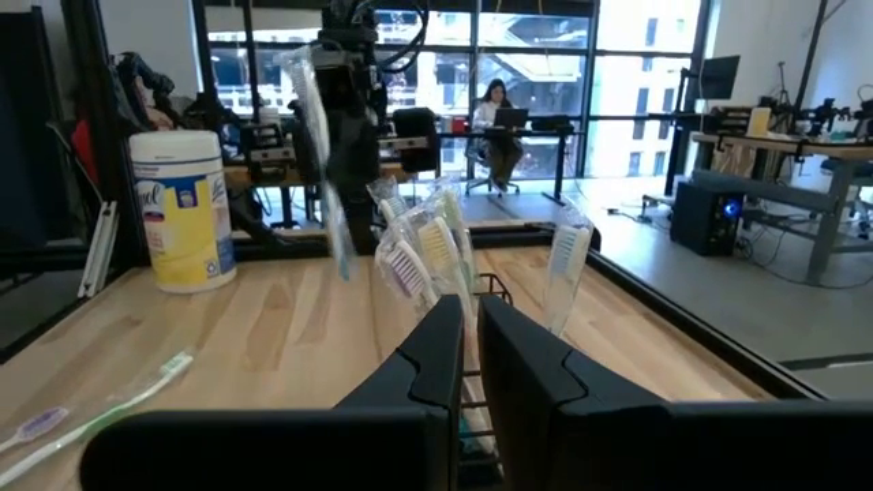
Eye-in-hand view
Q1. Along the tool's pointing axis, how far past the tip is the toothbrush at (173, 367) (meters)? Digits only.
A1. 0.264

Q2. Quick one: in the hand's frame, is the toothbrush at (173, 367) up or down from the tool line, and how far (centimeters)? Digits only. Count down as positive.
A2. 21.3

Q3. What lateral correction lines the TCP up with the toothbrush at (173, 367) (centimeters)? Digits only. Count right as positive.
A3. -26.8

